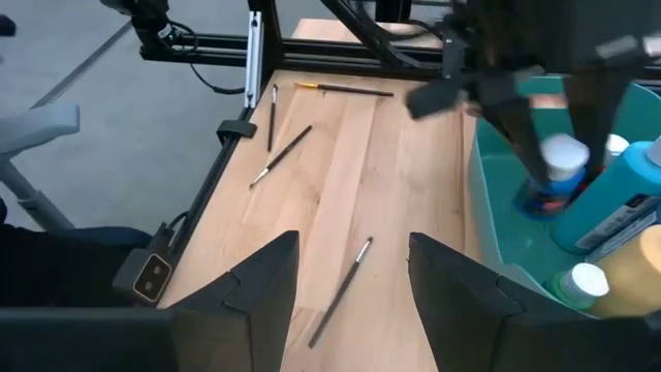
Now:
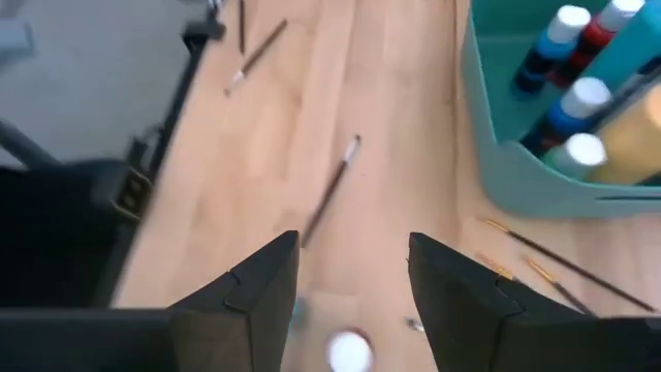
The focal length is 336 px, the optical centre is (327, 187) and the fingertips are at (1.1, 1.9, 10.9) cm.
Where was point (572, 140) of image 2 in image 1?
[575, 269]
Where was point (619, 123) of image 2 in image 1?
[618, 255]
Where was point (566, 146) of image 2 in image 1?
[569, 274]
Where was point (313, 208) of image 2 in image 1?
[325, 306]
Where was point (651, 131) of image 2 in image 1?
[648, 270]
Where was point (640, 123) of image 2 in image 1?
[637, 260]
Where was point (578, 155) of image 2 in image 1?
[581, 285]
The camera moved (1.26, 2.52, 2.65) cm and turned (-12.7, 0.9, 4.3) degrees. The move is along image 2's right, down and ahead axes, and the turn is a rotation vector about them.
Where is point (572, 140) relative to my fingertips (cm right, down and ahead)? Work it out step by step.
In image 1: (575, 269)
Lens distortion: small
With the camera's turn undone = (575, 269) rotated by (12.7, -0.9, -4.3) degrees = (564, 175)
Parallax in y = 175 - 140 = 35 px
Pixels from centre = 175 - 187 = -12 px
Depth = (focal length * move down - pixels from centre * move ahead) / parallax = (336 * 2.52 - (-12) * 2.65) / 35 = (846.72 - (-31.8)) / 35 = 878.52 / 35 = 25.1 cm
Right of the camera ≈ 18.6 cm
Down from the camera ≈ -3.6 cm
From the fingertips = (right, down, depth) - fingertips = (18.6, -3.6, 25.1) - (1.1, 1.9, 10.9) = (17.5, -5.5, 14.2) cm
Between the fingers? no
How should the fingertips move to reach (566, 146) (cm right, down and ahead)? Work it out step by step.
In image 1: (569, 274)
Lens distortion: small
With the camera's turn undone = (569, 274) rotated by (12.7, -0.9, -4.3) degrees = (558, 180)
Parallax in y = 180 - 146 = 34 px
Pixels from centre = 180 - 187 = -7 px
Depth = (focal length * move down - pixels from centre * move ahead) / parallax = (336 * 2.52 - (-7) * 2.65) / 34 = (846.72 - (-18.55)) / 34 = 865.27 / 34 = 25.4 cm
Right of the camera ≈ 18.3 cm
Down from the camera ≈ -3.2 cm
From the fingertips = (right, down, depth) - fingertips = (18.3, -3.2, 25.4) - (1.1, 1.9, 10.9) = (17.2, -5.1, 14.5) cm
Between the fingers? no
